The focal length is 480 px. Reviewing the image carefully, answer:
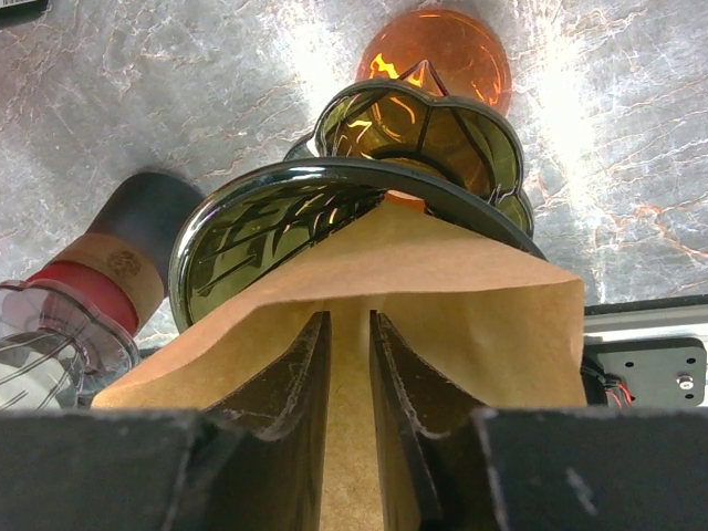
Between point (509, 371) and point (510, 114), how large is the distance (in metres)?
0.197

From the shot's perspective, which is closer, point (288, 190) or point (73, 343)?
point (288, 190)

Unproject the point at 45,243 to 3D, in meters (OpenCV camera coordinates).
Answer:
(-0.288, -0.020, 0.443)

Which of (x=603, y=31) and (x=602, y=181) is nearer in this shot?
(x=603, y=31)

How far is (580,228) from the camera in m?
0.313

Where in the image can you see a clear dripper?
(21, 344)

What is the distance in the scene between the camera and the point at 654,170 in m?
0.280

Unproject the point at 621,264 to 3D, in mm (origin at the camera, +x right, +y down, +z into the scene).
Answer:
(182, 0, 322)

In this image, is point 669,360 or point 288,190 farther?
point 669,360

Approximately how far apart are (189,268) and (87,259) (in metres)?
0.205

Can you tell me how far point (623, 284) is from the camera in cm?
33.0

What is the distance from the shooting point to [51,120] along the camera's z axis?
0.356 metres

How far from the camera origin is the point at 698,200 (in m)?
0.284

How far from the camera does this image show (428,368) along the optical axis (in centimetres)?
9.7

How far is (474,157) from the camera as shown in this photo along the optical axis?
0.537ft

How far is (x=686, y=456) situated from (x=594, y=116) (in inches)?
11.09

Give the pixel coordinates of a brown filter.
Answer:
(408,288)

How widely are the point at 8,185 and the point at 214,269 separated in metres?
0.386

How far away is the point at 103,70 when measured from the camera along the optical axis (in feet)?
1.056

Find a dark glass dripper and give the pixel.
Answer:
(254, 221)
